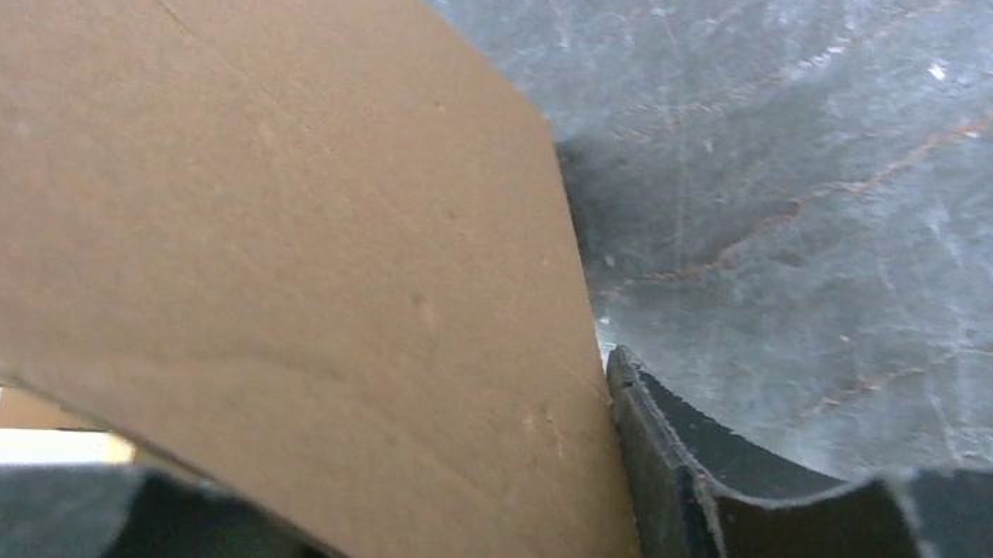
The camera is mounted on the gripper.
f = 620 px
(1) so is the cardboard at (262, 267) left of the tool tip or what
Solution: Yes
